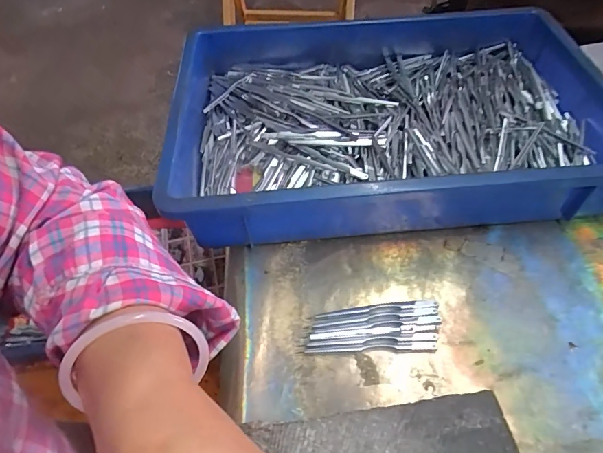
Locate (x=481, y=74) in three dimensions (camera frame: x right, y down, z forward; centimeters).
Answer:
(21.0, -17.6, 46.9)

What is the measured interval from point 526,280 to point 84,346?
337 millimetres

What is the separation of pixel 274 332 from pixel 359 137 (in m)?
0.220

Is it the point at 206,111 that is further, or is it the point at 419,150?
the point at 206,111

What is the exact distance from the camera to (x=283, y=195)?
31.9 centimetres

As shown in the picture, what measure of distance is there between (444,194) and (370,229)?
0.250 feet

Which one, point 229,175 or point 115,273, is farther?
point 229,175

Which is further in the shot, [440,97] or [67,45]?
[67,45]

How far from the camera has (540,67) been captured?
1.639ft

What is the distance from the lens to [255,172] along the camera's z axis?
43.5cm

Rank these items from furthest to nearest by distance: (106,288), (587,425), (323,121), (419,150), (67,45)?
(67,45), (323,121), (419,150), (587,425), (106,288)

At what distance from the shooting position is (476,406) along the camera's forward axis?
23.1 centimetres

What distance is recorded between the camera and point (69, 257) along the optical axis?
0.225 m

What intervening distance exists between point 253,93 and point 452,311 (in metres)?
0.327

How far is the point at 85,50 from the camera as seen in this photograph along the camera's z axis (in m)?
1.701

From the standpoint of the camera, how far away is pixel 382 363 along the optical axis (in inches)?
12.19

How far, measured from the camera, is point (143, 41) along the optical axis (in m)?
1.626

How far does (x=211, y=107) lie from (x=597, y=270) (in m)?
0.421

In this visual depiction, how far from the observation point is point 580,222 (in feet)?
1.257

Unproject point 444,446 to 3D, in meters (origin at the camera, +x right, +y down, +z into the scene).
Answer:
(0.080, 0.123, 0.220)

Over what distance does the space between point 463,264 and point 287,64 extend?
0.333 meters

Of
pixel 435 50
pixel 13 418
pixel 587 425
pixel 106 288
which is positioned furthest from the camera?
pixel 435 50

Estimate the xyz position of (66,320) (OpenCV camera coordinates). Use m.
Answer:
(-0.112, 0.045, 0.196)
